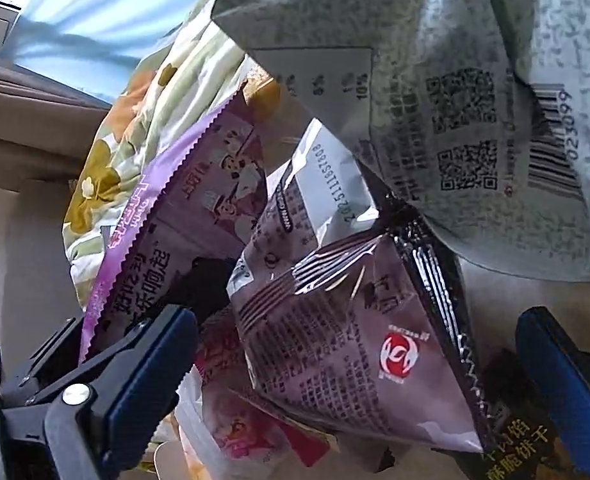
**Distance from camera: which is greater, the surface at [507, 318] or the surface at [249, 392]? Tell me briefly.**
The surface at [249, 392] is farther.

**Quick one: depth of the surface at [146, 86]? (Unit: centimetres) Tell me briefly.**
I'd say 113.9 centimeters.

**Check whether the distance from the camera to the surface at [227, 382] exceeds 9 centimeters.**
Yes.

